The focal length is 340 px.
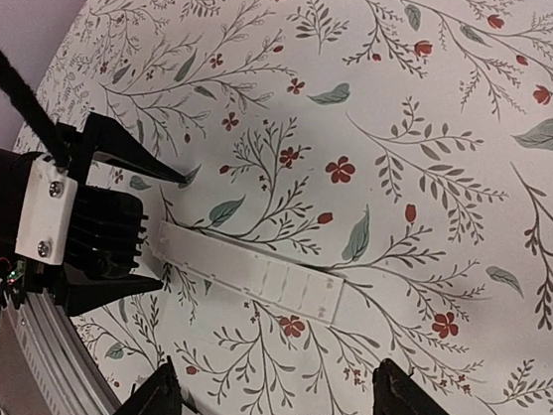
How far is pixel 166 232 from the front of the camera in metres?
0.252

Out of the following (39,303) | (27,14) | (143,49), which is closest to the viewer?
(143,49)

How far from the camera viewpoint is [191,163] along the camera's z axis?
252 mm

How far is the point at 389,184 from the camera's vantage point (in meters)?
0.179

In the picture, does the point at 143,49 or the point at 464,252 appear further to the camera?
the point at 143,49

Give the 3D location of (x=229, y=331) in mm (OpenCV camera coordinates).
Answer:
(-31, 82, 213)

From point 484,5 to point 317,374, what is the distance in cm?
25.1

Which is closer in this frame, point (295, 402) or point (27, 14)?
point (295, 402)

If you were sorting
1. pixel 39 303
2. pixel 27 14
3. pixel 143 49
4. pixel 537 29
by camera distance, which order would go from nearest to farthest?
pixel 537 29 → pixel 143 49 → pixel 39 303 → pixel 27 14

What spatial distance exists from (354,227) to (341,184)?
27mm

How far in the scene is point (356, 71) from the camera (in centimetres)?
19.8

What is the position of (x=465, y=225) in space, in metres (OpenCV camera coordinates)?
(0.097, 0.010, 0.157)

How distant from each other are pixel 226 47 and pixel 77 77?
272 mm

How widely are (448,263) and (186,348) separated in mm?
185

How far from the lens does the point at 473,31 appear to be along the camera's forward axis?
6.46 inches

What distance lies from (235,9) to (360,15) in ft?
0.384

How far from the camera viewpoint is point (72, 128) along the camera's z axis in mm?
169

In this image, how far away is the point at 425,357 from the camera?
15.5 cm

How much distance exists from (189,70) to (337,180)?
0.557ft

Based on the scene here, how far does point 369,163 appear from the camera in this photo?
7.34 inches

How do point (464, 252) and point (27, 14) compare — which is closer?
point (464, 252)

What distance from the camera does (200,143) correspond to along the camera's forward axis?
25.0cm

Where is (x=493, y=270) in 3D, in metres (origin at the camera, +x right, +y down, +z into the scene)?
(0.110, 0.032, 0.146)
